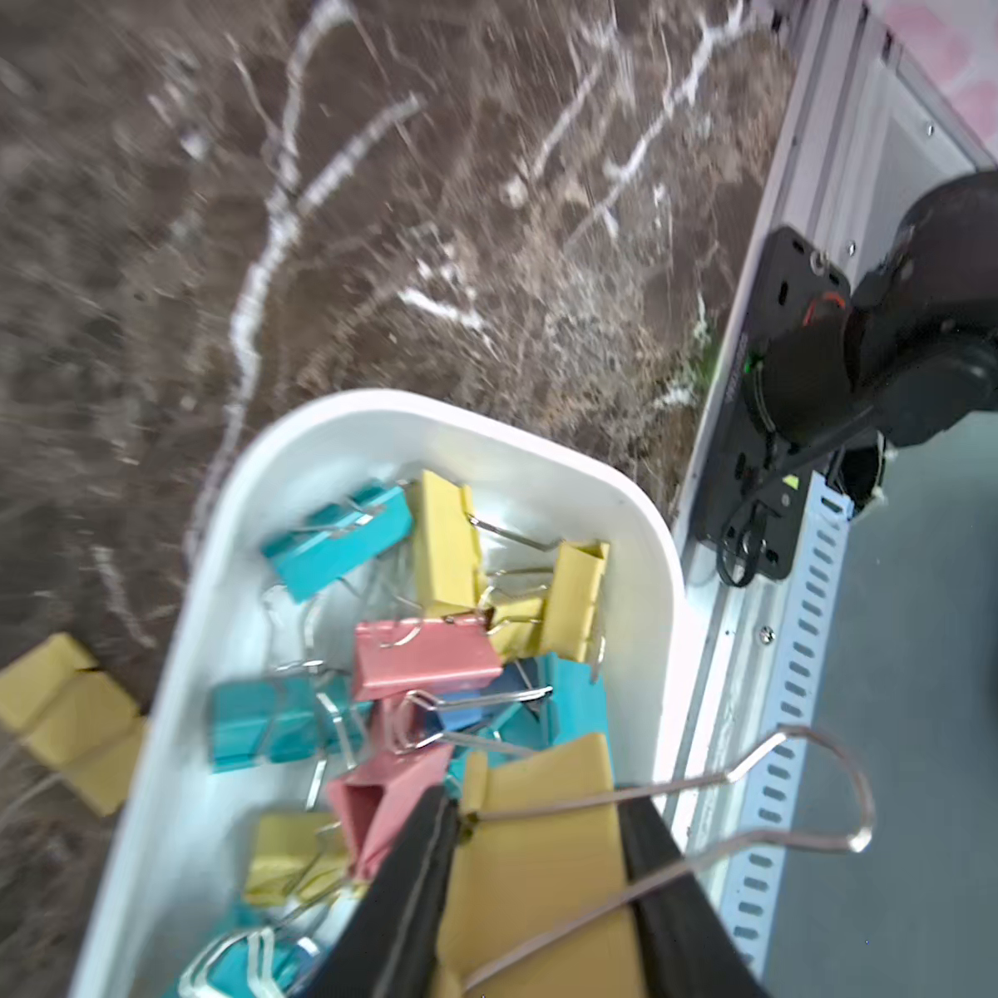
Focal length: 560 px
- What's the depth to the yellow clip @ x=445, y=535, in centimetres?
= 21.7
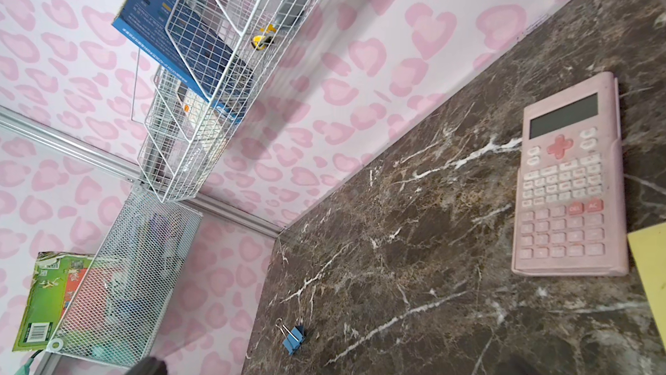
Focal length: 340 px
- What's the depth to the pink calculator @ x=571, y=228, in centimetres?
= 26.5
